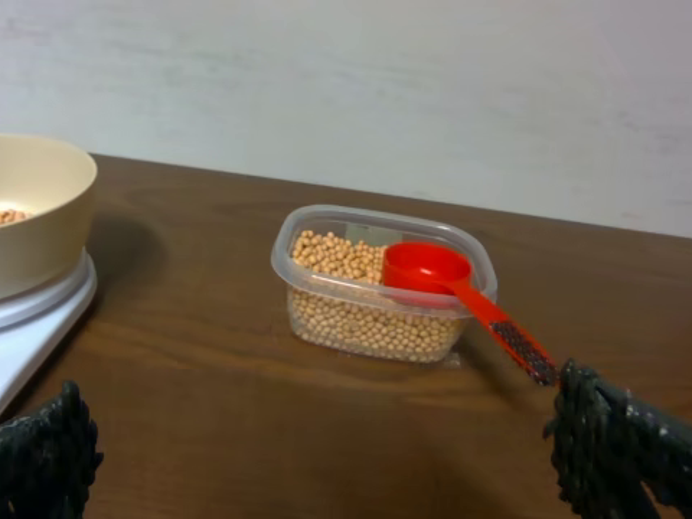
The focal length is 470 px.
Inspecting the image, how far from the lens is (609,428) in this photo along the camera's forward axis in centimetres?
7.9

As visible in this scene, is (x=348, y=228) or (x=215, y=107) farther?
(x=215, y=107)

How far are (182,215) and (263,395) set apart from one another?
0.860 ft

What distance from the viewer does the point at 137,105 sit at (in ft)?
1.852

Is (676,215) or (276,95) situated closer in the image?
(276,95)

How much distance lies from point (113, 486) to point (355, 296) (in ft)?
0.570

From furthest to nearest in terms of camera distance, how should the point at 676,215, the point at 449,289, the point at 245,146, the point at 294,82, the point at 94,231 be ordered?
1. the point at 676,215
2. the point at 245,146
3. the point at 294,82
4. the point at 94,231
5. the point at 449,289

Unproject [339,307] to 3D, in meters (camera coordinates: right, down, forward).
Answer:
(-0.005, 0.033, 0.323)

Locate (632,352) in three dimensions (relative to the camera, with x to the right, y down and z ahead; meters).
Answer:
(0.242, 0.079, 0.414)

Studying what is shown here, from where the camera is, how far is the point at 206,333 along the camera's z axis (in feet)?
1.141

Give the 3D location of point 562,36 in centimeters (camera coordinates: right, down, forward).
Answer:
(23.9, -24.7, 53.3)

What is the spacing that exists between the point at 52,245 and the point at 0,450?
0.253 m

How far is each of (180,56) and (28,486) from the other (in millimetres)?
557

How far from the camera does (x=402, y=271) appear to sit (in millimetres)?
369

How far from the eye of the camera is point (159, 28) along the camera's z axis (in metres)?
0.519

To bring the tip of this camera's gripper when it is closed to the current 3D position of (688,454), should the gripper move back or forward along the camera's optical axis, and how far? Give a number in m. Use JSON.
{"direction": "back", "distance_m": 0.030}

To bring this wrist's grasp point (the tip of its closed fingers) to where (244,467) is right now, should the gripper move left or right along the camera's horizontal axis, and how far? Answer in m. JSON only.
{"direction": "left", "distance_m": 0.050}

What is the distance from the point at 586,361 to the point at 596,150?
319 mm

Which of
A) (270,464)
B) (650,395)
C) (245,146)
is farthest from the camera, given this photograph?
(245,146)

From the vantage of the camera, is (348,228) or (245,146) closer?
(348,228)

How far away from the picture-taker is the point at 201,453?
26.4 cm

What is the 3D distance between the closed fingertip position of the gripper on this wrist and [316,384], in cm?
23.5

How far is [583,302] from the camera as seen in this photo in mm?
471

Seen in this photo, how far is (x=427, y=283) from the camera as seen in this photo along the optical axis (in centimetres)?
32.7

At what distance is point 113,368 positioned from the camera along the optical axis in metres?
0.304

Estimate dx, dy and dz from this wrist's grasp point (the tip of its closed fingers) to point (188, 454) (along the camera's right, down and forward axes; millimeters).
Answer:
(-83, 78, 167)

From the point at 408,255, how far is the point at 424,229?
0.124ft
